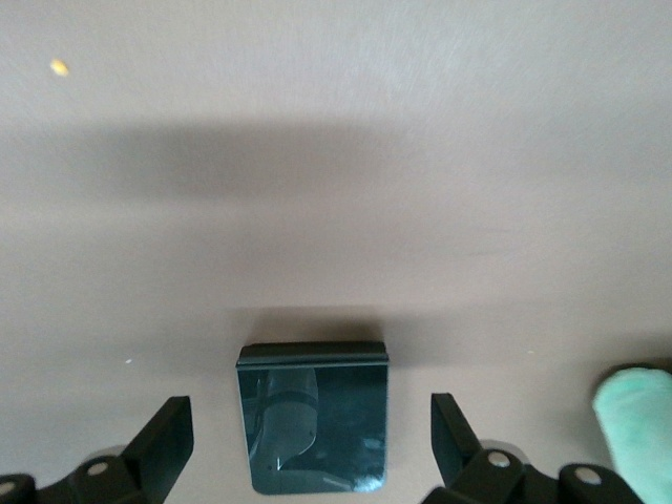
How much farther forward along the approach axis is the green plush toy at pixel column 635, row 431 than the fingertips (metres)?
0.014m
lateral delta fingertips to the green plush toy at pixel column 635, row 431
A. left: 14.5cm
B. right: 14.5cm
B
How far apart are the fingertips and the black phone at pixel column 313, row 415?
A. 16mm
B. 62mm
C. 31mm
C
